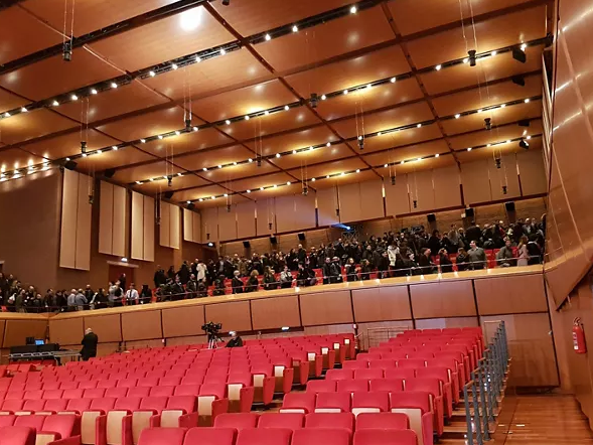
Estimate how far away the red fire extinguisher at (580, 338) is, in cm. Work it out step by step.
Opposite edges: (576, 318), (580, 353)
Actual size: about 36.5 cm
Apparent size = sqrt((580 - 576)^2 + (353 - 318)^2) = 35 px
Focal length: about 500 px
Distance from the camera = focal length * actual size / apparent size = 500 * 36.5 / 35 = 521.4 cm
